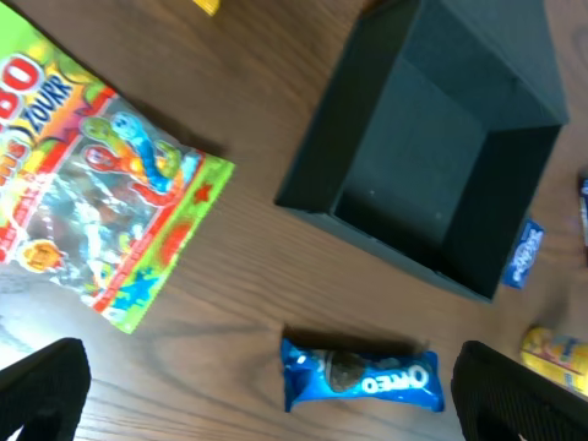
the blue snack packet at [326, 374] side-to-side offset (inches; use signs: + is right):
+1.9
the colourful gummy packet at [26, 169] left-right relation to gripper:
left
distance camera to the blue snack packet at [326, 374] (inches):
12.8
